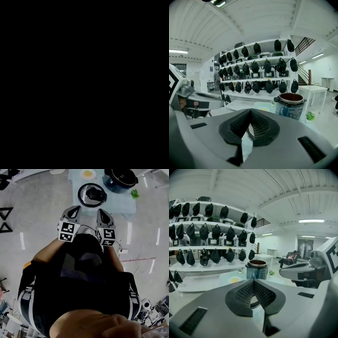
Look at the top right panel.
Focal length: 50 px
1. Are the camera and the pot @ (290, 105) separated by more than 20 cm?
yes
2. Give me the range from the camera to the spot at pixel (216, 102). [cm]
Approximately 11.5 cm.
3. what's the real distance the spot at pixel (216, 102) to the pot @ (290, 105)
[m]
About 0.421 m.
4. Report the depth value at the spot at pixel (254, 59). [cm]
Approximately 101.6 cm.
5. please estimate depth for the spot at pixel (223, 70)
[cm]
Close to 123.5 cm.
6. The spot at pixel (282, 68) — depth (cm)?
I'd estimate 82.7 cm.
